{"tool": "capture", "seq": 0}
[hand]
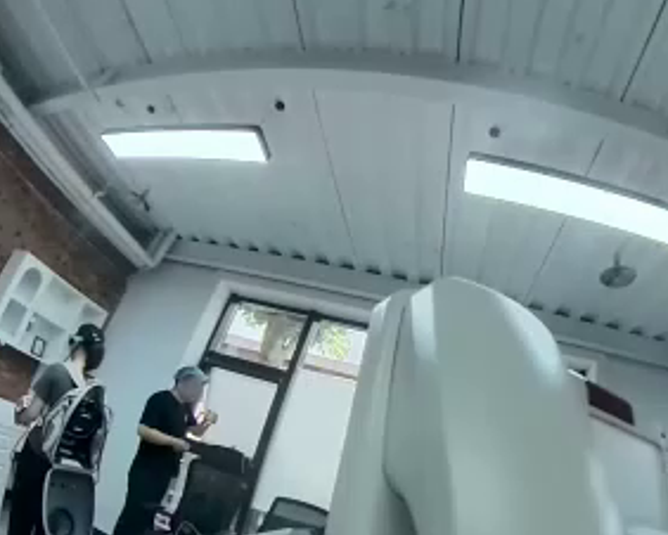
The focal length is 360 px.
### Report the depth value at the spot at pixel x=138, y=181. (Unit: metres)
The depth is 3.31 m.

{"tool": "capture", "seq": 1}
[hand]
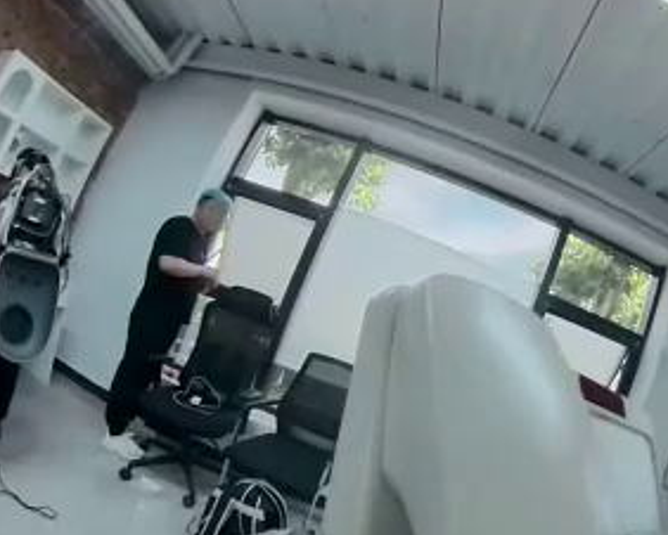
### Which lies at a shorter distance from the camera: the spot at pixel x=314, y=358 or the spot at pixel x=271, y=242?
It looks like the spot at pixel x=314, y=358 is nearer.

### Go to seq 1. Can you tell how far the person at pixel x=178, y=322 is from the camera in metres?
It's 2.15 m away.

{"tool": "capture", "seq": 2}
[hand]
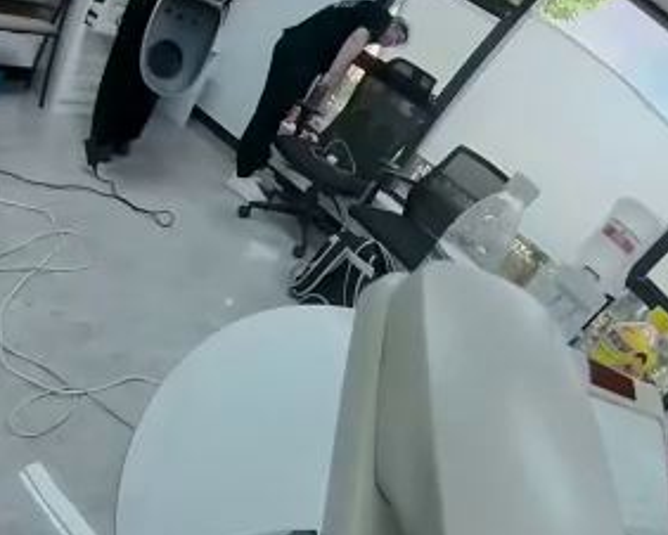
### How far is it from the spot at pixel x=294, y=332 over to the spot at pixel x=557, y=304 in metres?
Approximately 1.76 m.

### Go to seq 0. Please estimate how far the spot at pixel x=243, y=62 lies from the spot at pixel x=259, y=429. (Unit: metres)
Straight line: 2.73 m.

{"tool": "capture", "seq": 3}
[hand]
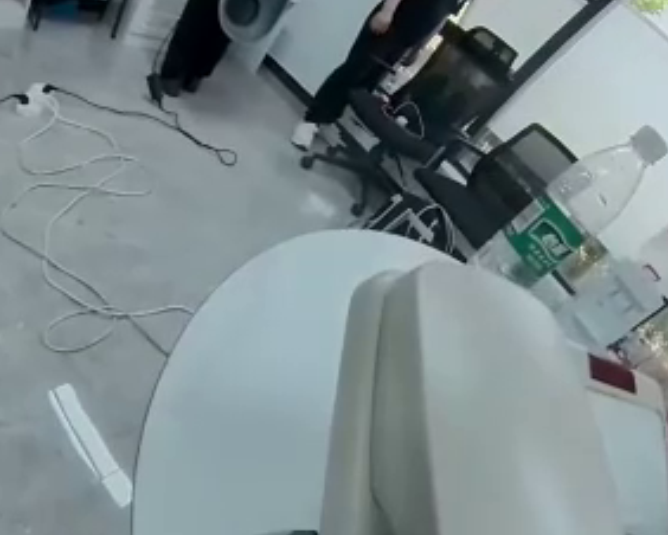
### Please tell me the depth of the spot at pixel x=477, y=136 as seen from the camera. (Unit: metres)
2.31 m or so.

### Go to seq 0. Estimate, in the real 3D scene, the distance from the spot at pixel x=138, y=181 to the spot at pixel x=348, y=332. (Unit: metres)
Roughly 2.36 m.

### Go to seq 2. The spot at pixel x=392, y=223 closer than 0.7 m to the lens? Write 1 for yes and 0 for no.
0

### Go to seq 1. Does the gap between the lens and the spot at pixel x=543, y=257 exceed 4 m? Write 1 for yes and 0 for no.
0

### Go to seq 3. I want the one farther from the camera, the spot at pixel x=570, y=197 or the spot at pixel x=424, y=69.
The spot at pixel x=424, y=69 is the farther one.

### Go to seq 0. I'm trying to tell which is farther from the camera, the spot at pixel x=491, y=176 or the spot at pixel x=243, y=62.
the spot at pixel x=243, y=62

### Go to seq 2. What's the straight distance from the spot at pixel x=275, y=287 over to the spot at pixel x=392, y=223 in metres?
My estimate is 0.64 m.

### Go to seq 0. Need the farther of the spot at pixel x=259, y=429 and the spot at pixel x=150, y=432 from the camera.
The spot at pixel x=259, y=429 is farther.

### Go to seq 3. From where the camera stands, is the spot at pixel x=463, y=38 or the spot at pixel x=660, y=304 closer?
The spot at pixel x=660, y=304, it seems.

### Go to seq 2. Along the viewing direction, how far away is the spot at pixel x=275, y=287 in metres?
Estimated at 1.65 m.

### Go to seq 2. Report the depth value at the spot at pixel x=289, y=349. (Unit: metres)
Close to 0.31 m.

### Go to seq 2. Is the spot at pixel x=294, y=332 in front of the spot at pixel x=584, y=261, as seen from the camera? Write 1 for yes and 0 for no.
1

